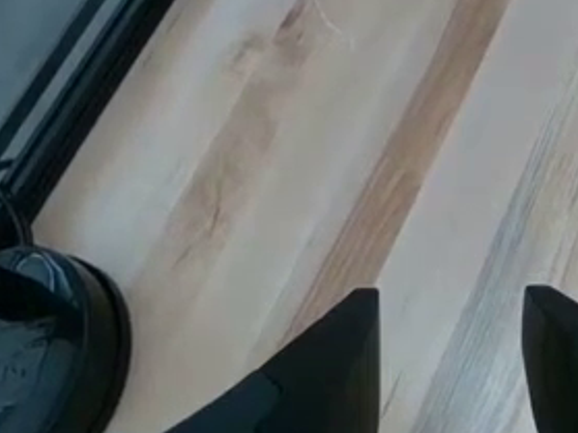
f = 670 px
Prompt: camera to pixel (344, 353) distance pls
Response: 8 cm

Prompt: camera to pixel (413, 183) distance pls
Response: 32 cm

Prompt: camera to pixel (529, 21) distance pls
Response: 32 cm

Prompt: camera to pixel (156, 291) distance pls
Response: 36 cm

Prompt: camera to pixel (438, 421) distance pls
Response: 27 cm

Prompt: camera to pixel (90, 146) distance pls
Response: 43 cm

